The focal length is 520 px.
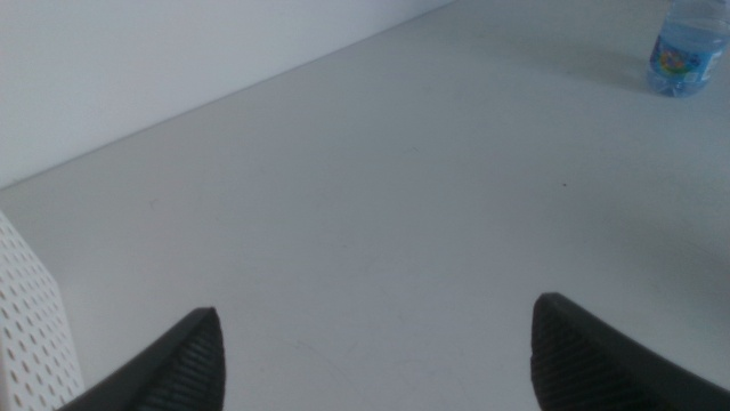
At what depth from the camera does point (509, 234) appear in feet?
1.525

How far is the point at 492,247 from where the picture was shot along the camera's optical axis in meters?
0.457

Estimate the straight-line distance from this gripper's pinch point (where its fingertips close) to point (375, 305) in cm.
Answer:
31.3

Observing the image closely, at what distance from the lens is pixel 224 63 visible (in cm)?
59.8

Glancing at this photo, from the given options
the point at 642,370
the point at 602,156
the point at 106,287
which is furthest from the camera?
the point at 602,156

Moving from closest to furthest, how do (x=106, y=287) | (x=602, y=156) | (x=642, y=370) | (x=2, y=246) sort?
1. (x=642, y=370)
2. (x=2, y=246)
3. (x=106, y=287)
4. (x=602, y=156)

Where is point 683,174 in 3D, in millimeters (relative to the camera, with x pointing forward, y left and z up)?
(494, -298, 33)

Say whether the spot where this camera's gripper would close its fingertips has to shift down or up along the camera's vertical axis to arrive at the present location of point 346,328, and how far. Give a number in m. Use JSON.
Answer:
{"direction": "down", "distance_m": 0.068}

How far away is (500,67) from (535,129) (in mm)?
116

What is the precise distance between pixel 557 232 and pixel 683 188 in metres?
0.131

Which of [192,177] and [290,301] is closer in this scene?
[290,301]

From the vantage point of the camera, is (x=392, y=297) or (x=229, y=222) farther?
(x=229, y=222)

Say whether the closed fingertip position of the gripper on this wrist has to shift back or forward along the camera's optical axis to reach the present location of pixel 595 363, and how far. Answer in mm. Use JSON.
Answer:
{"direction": "back", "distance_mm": 29}

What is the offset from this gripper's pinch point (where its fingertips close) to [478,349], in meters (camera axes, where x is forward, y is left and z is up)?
(0.277, -0.079, -0.079)

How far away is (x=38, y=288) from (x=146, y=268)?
8.4cm

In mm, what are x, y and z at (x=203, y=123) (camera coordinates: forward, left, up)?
(600, 193, 98)

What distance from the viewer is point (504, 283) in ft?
1.418

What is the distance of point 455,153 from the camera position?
53.7 centimetres

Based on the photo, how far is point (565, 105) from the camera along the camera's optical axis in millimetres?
570

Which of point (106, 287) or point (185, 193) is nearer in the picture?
point (106, 287)

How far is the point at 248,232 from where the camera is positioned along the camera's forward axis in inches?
19.28

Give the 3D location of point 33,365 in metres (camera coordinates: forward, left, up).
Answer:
(0.343, 0.223, -0.104)

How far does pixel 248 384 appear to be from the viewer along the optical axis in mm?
392

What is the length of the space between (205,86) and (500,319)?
421 mm

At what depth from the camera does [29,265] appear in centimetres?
42.1

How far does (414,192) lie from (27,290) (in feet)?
1.090

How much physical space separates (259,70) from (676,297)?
49.8 cm
